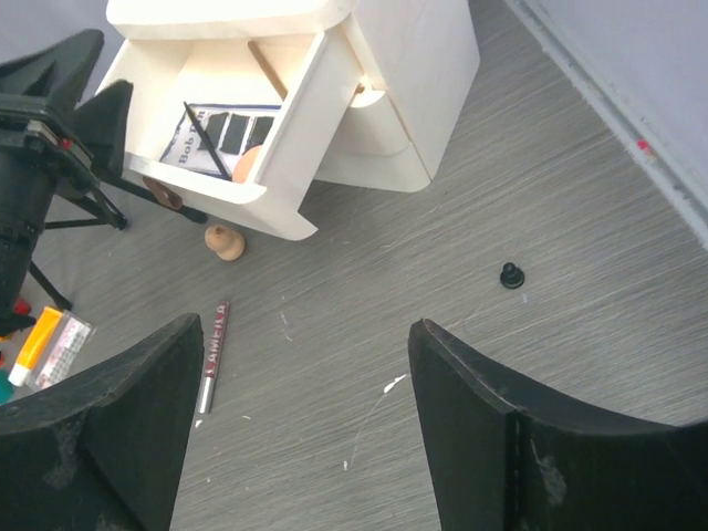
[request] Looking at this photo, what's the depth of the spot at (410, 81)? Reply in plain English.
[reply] The depth is 43.0 cm.
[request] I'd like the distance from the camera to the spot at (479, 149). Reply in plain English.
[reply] 52.1 cm or so.
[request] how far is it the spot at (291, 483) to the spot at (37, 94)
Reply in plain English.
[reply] It comes to 39.4 cm.
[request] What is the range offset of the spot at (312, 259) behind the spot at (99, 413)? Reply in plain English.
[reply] 47.5 cm more distance.
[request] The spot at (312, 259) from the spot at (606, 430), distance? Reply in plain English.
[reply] 49.3 cm or so.
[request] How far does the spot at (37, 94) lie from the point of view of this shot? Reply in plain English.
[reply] Maybe 30.2 cm.
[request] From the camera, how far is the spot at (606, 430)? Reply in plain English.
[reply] Its depth is about 6.4 cm.
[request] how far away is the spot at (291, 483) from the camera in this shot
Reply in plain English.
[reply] Depth: 46.0 cm.
